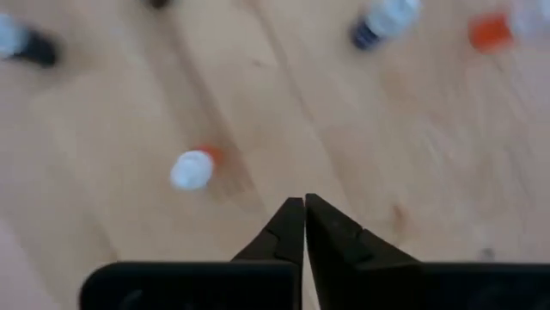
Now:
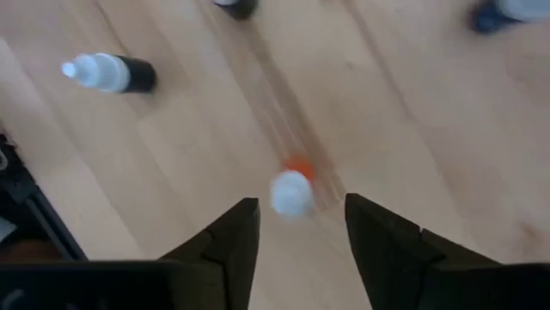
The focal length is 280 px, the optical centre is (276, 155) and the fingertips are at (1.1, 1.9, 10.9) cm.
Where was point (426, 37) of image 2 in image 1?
[320, 46]
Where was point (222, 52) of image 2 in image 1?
[136, 37]
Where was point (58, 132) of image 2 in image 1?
out of view
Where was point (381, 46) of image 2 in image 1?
[284, 50]
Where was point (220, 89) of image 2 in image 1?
[131, 72]
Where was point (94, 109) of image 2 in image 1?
out of view
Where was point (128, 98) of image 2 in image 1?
[25, 70]
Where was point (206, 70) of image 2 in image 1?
[118, 51]
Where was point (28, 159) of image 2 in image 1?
out of view
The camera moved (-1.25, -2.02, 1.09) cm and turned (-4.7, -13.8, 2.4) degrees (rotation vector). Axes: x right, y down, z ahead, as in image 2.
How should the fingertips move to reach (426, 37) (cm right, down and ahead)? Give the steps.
Match in image 1: (320, 46)
Lens distortion: small
Without the rotation = (320, 46) rotated by (4.7, 13.8, -2.4) degrees = (391, 6)
Parallax in x = 391 − 426 = -35 px
Pixels from centre = 391 − 276 = 115 px
Depth = (focal length × move right − pixels from centre × move ahead) ÷ parallax = (280 × (-1.25) − 115 × 1.09) ÷ (-35) = (-350 − 125.35) ÷ (-35) = -475.35 ÷ (-35) = 13.6 cm
Right of the camera = (x − centre x) × depth ÷ focal length = (426 − 276) × 13.6 ÷ 280 = 7.3 cm
Down from the camera = (y − centre y) × depth ÷ focal length = (37 − 155) × 13.6 ÷ 280 = -5.7 cm
From the fingertips = (right, down, depth) − fingertips = (7.3, -5.7, 13.6) − (1.1, 1.9, 10.9) = (6.2, -7.6, 2.7) cm
Between the fingers? no
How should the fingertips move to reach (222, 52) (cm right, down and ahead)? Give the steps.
Match in image 1: (136, 37)
Lens distortion: small
Without the rotation = (136, 37) rotated by (4.7, 13.8, -2.4) degrees = (204, 25)
Parallax in y = 25 − 52 = -27 px
Pixels from centre = 25 − 155 = -130 px
Depth = (focal length × move down − pixels from centre × move ahead) ÷ parallax = (280 × (-2.02) − (-130) × 1.09) ÷ (-27) = (-565.6 − (-141.7)) ÷ (-27) = -423.9 ÷ (-27) = 15.7 cm
Right of the camera = (x − centre x) × depth ÷ focal length = (222 − 276) × 15.7 ÷ 280 = -3.0 cm
Down from the camera = (y − centre y) × depth ÷ focal length = (52 − 155) × 15.7 ÷ 280 = -5.8 cm
From the fingertips = (right, down, depth) − fingertips = (-3.0, -5.8, 15.7) − (1.1, 1.9, 10.9) = (-4.1, -7.7, 4.8) cm
Between the fingers? no
